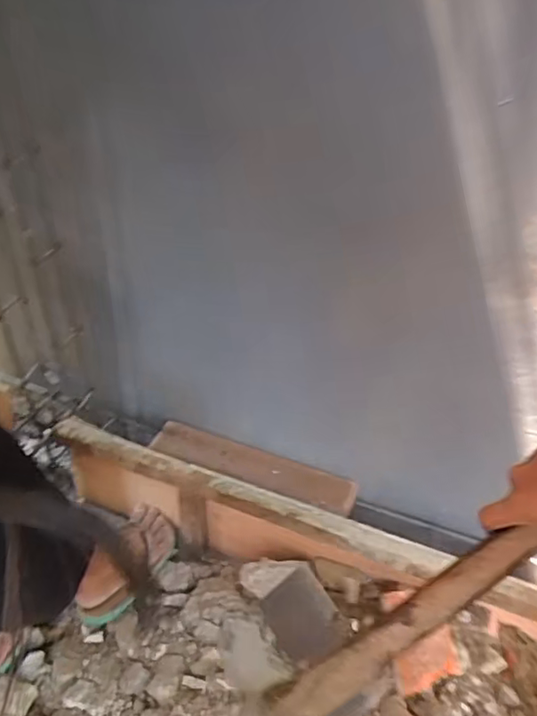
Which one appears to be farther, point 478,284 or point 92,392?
point 92,392

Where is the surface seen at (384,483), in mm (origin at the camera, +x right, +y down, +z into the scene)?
(218, 236, 1073)

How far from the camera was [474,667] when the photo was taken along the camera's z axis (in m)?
0.941

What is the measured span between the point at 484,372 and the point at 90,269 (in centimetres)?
69.2

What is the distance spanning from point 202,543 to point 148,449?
24.2cm

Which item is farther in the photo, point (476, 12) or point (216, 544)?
point (216, 544)

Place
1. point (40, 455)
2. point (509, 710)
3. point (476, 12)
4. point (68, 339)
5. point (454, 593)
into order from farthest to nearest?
1. point (40, 455)
2. point (68, 339)
3. point (509, 710)
4. point (476, 12)
5. point (454, 593)

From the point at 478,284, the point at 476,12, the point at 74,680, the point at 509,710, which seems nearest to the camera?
the point at 476,12

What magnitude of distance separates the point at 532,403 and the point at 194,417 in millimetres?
649

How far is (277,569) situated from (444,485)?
0.346m

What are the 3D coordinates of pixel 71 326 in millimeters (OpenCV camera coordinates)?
(-397, -64, 1153)

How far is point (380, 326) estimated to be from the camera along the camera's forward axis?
83.9 cm

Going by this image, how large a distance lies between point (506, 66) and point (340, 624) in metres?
0.779

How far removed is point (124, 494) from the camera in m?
1.286

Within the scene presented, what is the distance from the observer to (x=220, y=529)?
3.821ft

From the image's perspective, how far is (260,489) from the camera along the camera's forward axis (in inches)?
42.21

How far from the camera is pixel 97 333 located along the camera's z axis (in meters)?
1.160

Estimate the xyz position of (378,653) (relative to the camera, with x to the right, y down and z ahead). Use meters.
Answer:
(0.098, 0.265, 0.512)

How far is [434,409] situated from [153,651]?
2.130 feet

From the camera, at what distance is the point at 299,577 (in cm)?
78.9

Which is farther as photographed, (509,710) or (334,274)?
(509,710)

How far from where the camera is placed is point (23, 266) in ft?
3.435

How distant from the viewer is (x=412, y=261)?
758 mm
